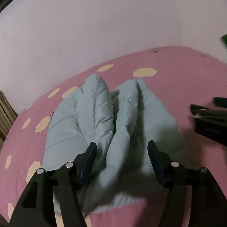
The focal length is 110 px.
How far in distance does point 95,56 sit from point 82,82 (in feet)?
0.822

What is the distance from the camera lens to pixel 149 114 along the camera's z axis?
17.4 cm

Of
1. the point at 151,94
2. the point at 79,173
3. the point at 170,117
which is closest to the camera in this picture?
the point at 79,173

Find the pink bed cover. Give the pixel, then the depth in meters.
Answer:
[181,83], 0.285 meters

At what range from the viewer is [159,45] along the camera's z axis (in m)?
0.657

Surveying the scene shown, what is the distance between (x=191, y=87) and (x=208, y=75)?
0.140 meters

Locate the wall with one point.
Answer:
(103,35)

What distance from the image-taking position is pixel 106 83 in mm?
442

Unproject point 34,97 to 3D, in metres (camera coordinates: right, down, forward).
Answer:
(-0.695, -0.140, 0.744)

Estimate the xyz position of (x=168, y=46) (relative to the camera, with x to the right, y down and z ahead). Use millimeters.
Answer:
(420, -534, 646)

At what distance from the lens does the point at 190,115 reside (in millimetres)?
197

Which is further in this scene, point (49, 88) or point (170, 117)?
point (49, 88)

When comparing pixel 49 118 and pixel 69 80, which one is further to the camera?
pixel 69 80

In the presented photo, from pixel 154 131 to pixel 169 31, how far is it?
0.880 m

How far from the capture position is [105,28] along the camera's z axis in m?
0.544

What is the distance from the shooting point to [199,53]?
458 millimetres

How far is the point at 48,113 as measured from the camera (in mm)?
451

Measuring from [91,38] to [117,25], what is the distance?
0.623ft

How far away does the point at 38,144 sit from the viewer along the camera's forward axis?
1.034 feet

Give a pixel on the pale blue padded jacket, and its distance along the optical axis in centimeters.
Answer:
(93, 111), 16.1 centimeters
